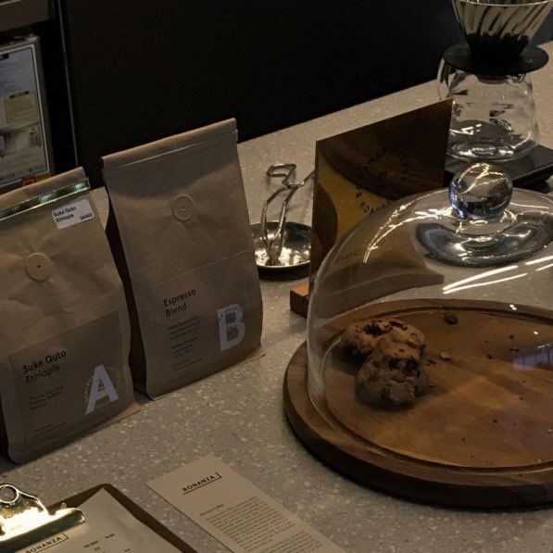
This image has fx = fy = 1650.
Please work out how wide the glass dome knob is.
Roughly 0.05 meters.
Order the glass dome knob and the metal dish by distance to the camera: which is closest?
The glass dome knob, I think.
